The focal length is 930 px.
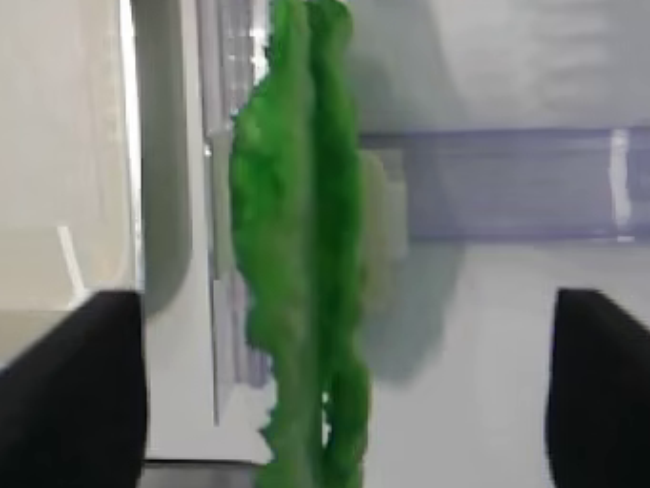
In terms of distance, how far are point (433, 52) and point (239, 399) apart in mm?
123

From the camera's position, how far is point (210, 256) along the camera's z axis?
286 mm

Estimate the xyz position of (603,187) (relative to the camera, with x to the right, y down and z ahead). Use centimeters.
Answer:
(8.1, -1.6, 26.9)

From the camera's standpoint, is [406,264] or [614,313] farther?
[406,264]

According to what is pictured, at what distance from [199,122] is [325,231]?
112mm

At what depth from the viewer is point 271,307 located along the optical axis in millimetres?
158

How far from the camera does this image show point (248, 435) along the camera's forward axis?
299 millimetres

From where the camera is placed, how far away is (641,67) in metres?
0.259

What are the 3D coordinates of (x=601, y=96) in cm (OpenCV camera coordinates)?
(7.9, -4.2, 26.2)

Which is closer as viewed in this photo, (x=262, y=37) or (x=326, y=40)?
(x=326, y=40)

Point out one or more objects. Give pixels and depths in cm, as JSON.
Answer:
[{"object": "upright green lettuce", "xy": [302, 284], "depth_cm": 16.3}]

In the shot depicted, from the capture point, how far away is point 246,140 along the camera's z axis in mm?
163

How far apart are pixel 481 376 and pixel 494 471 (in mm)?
31

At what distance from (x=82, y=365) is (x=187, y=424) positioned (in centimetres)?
20.6

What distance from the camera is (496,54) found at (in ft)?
0.863

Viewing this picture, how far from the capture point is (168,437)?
0.990ft

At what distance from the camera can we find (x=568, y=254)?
10.83 inches

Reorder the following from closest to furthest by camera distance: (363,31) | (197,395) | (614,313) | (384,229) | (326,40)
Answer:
(614,313), (326,40), (384,229), (363,31), (197,395)
